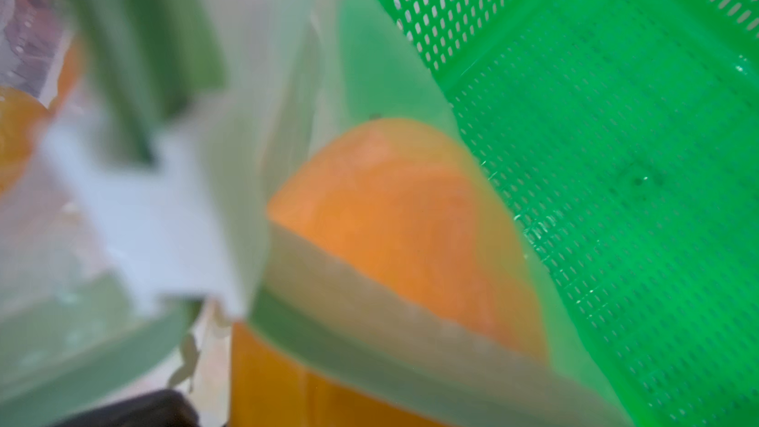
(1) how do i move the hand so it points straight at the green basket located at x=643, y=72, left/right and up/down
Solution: 7 in to the right / 3 in up
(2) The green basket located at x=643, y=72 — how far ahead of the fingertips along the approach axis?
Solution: 7 in
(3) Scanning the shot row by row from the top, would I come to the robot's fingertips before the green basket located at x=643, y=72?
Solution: no
